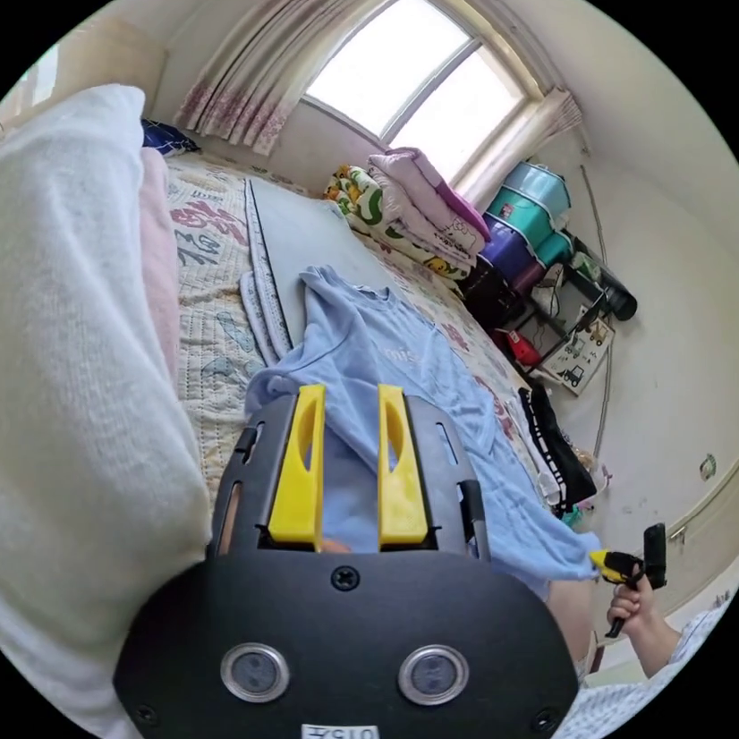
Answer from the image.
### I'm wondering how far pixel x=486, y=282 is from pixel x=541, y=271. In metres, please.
0.66 metres

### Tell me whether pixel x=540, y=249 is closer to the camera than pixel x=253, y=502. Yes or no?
no

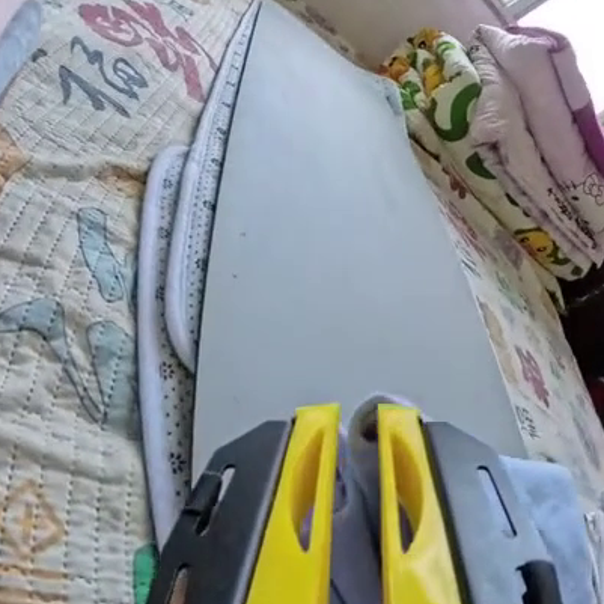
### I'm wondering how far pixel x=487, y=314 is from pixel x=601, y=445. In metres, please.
0.76 metres

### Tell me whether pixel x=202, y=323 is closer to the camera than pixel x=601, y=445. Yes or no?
yes

